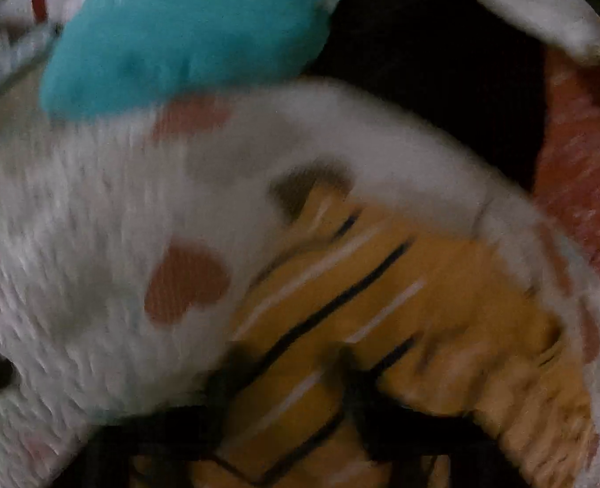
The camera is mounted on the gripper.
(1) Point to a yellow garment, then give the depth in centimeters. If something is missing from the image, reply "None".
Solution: (425, 292), 17.2 cm
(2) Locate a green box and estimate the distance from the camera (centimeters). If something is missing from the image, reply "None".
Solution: None
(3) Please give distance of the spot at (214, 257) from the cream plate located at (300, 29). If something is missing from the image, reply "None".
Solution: None
